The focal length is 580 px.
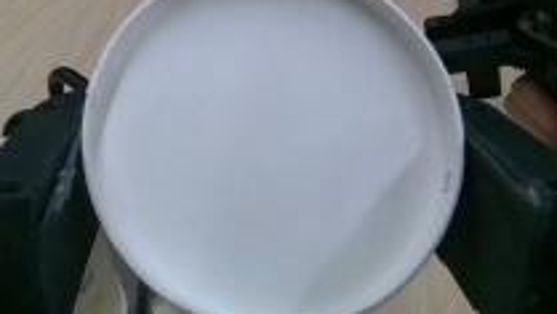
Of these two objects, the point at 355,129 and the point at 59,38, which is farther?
the point at 59,38

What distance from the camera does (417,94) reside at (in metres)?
0.08

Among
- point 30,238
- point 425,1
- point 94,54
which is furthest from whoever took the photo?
point 425,1

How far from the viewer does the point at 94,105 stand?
0.255 feet

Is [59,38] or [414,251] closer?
[414,251]

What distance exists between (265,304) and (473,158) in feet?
0.12

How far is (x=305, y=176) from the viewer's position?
0.272 feet

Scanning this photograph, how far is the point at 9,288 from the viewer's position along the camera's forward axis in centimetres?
6.9

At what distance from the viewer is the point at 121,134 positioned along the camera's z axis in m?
0.08

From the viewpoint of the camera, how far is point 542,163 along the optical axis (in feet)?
0.26

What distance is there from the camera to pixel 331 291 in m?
0.08

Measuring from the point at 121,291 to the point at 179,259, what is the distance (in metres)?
0.17

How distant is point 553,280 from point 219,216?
42 millimetres

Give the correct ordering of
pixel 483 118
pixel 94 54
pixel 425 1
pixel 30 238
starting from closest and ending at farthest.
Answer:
pixel 30 238
pixel 483 118
pixel 94 54
pixel 425 1

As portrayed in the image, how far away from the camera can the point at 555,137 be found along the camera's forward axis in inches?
12.97

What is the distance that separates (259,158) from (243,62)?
1.4 cm

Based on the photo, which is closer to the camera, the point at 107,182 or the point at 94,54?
the point at 107,182

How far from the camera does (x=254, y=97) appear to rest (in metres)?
0.08

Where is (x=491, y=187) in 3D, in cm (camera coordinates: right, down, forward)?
(2.8, 0.4, 8.2)

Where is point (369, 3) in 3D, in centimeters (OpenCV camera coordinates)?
(1.3, -2.2, 8.3)

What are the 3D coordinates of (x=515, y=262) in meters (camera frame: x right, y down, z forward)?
(0.029, 0.013, 0.078)

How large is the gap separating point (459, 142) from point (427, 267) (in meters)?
0.29
